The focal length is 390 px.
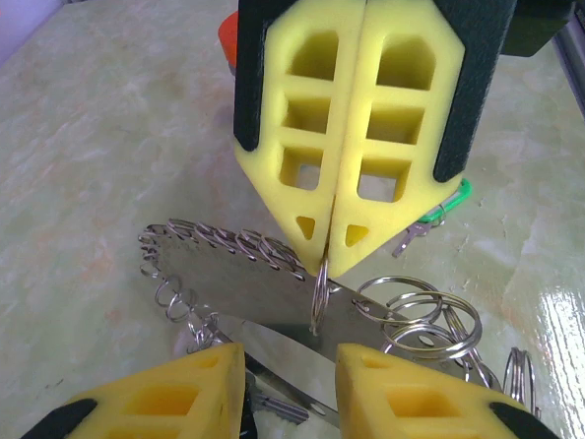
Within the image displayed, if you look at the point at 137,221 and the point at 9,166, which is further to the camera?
the point at 9,166

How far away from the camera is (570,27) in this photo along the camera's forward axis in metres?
0.333

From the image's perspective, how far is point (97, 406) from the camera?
0.062m

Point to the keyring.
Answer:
[221, 241]

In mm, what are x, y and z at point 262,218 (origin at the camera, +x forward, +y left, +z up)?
(284, 22, 1)

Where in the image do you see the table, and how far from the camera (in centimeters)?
[69,129], 41.6 centimeters

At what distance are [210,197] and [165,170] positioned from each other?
61 mm

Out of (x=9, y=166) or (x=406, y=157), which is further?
(x=9, y=166)

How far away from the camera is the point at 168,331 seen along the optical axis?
243 mm

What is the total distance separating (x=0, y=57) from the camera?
58.8cm

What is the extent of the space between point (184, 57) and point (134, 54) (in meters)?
0.086

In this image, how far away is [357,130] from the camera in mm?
82

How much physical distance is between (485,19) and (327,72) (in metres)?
0.035

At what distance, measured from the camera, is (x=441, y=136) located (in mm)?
79

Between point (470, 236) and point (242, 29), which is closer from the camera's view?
point (242, 29)

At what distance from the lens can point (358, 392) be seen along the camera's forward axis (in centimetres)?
6.9

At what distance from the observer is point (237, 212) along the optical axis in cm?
29.2

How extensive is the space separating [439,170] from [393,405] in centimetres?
4.7

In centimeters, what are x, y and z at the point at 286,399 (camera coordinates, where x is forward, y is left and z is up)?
(20.4, 0.3, -9.5)

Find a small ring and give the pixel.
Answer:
(319,298)
